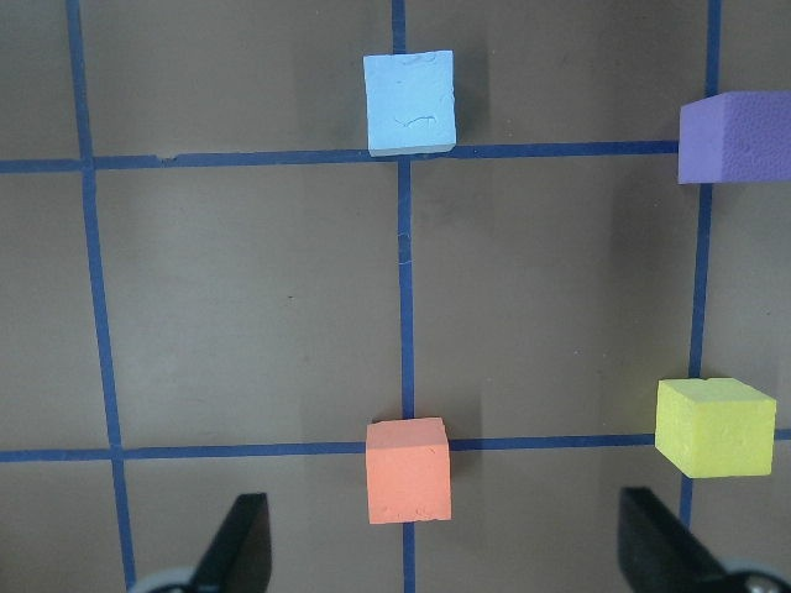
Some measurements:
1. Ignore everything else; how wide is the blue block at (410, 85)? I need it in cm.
5.6 cm
